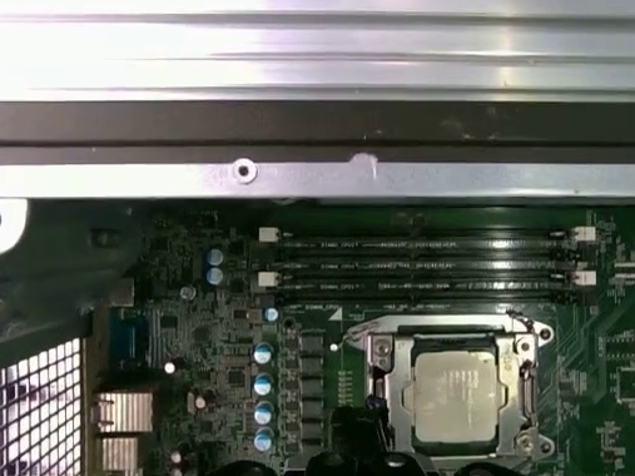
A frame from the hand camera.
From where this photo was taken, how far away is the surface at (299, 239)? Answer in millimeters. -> 243 mm.
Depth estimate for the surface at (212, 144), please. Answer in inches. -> 3.7 in.
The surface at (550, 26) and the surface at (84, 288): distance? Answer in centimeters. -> 26.6 cm.
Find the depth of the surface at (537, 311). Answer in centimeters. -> 24.6 cm.
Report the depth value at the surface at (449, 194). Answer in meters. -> 0.095 m.
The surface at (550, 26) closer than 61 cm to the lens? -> Yes.
